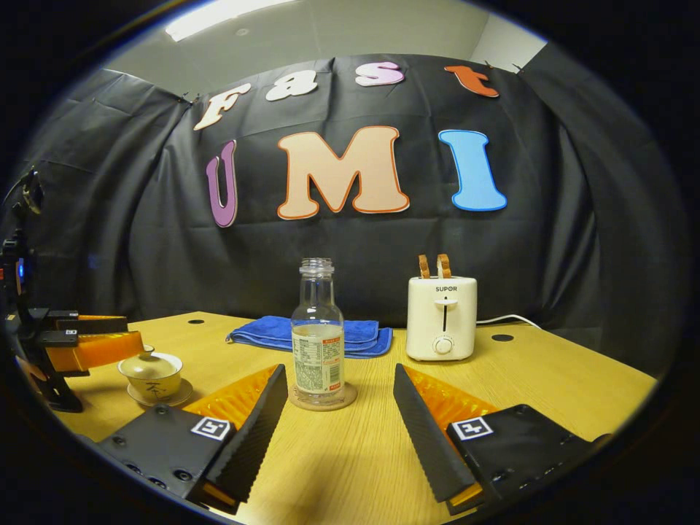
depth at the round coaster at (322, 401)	24 centimeters
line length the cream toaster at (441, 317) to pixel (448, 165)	48 centimeters
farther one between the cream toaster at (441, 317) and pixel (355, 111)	pixel (355, 111)
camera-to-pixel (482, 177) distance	54 centimeters
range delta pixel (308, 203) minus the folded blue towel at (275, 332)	13 centimeters
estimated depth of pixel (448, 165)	56 centimeters
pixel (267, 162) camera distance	69 centimeters
